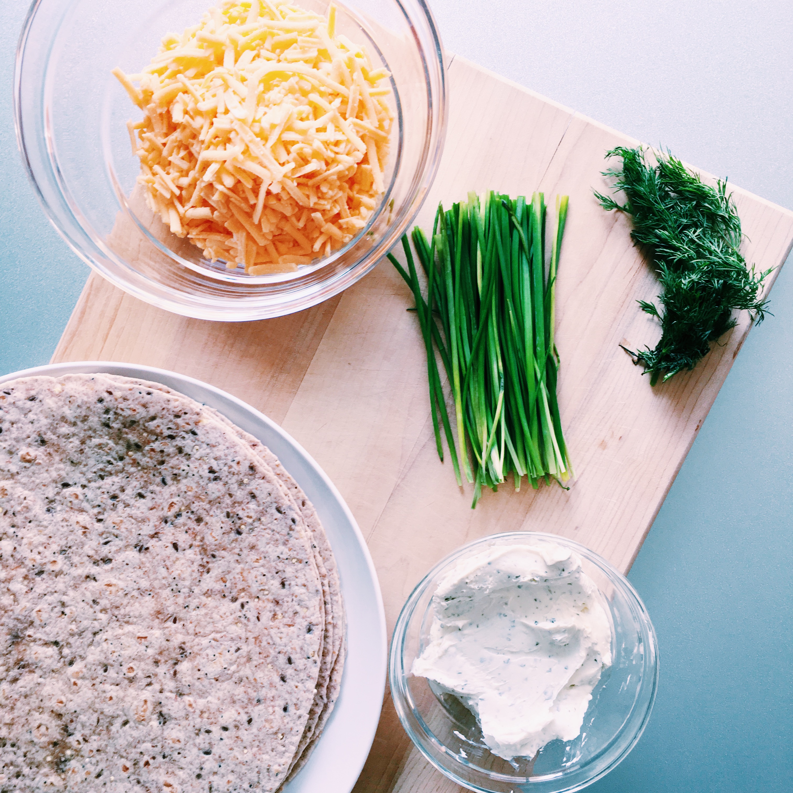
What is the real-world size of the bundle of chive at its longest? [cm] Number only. 16.0
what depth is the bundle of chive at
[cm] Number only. 48.8
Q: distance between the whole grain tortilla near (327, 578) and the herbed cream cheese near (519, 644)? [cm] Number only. 10.3
